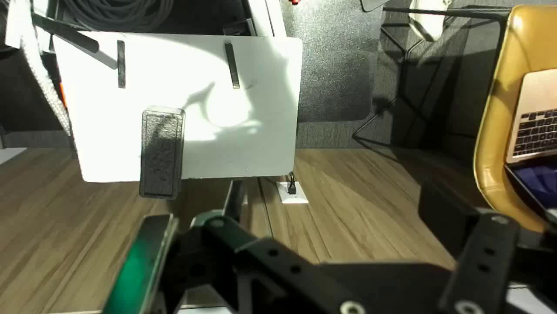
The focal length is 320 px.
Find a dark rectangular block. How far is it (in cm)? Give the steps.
Pixel: (162, 153)
Edge pixels: (160, 198), (163, 108)
Span in the image = √((163 − 160)² + (198 − 108)²) = 90 px
True span ≈ 12.2 cm
Depth = focal length × true span / span in the image = 320 × 12.2 / 90 = 43.4 cm
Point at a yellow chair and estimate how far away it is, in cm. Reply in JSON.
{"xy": [491, 143], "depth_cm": 71.5}
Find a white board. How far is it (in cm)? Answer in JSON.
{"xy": [260, 153], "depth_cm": 46.2}
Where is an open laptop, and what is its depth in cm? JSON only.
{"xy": [535, 117], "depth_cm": 69.9}
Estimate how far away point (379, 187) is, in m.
1.067
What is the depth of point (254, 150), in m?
0.460
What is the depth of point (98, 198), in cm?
95.5
